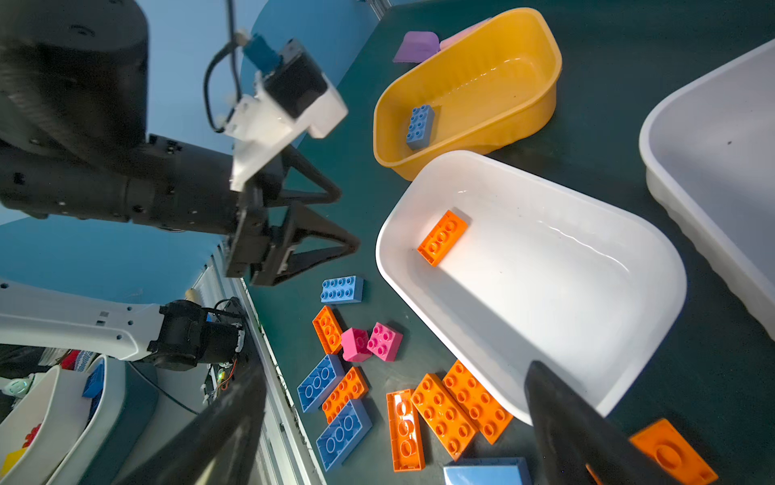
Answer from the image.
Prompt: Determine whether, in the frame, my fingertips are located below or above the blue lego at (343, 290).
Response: The fingertips appear below the blue lego at (343, 290) in the frame.

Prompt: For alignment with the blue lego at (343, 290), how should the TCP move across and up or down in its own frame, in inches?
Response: In the end effector's frame, pointing the fingers straight at the blue lego at (343, 290) calls for a shift of 2.5 inches to the left and 6.8 inches down.

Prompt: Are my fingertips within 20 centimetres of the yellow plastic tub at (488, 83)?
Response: no

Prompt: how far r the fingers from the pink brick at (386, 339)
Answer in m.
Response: 0.244 metres.

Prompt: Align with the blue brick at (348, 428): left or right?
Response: Left, I think.

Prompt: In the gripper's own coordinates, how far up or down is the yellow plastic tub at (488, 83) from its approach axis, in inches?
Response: Shift 3.1 inches up.

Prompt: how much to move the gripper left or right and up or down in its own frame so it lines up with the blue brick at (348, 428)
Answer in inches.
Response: It's 1.8 inches to the left and 9.6 inches down.

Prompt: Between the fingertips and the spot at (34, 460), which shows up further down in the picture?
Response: In the picture, the spot at (34, 460) appears further down.

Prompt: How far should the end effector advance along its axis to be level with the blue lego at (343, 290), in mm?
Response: 252 millimetres ahead.

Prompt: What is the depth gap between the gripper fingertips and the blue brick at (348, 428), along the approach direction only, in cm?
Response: Estimated 11.6 centimetres.

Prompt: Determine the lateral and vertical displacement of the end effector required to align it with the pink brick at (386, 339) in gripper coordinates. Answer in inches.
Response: In the gripper's frame, pointing the fingers straight at the pink brick at (386, 339) calls for a shift of 0.1 inches to the left and 6.9 inches down.

